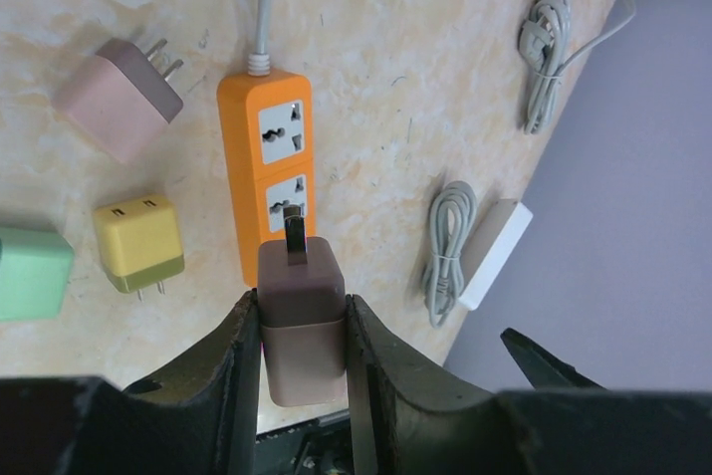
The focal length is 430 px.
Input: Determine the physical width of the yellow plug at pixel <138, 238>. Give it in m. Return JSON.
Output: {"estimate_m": 0.042}
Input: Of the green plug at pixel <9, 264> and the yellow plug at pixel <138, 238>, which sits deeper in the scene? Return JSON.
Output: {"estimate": "yellow plug"}
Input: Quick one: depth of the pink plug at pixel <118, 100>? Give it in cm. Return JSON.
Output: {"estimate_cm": 19.6}
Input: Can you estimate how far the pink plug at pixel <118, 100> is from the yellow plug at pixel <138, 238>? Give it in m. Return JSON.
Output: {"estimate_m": 0.072}
